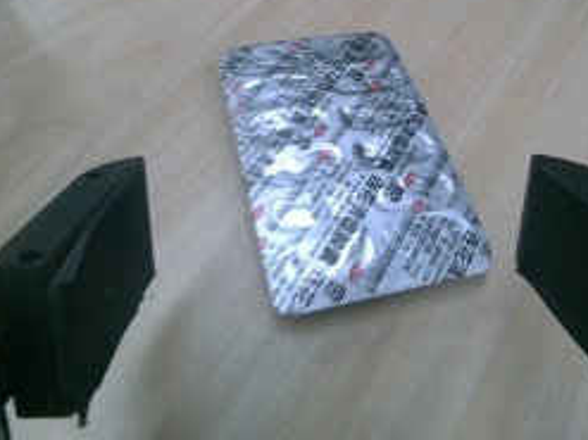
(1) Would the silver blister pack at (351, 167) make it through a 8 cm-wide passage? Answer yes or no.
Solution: yes
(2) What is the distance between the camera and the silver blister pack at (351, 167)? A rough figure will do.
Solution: Around 0.14 m.
